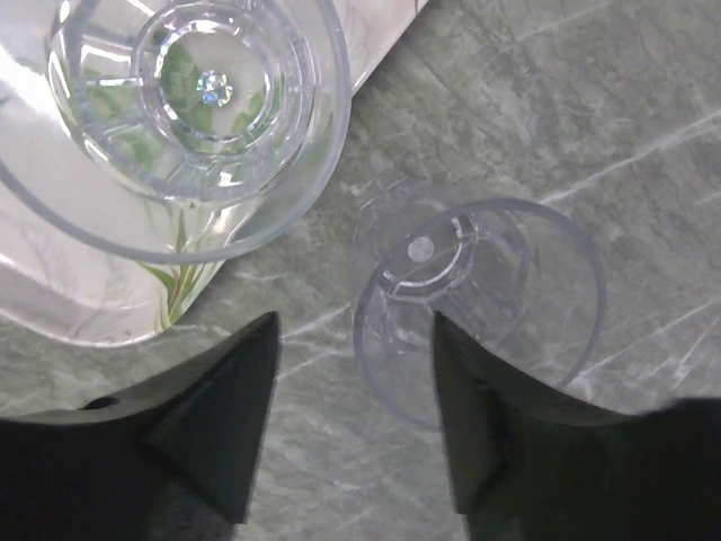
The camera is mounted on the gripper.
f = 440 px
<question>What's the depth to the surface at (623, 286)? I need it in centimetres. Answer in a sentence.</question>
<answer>The depth is 25.1cm.</answer>
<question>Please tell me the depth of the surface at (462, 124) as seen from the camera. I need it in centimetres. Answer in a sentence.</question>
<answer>It's 20.4cm away.</answer>
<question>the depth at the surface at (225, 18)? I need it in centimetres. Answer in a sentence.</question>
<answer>The surface at (225, 18) sits about 16.8cm away.</answer>
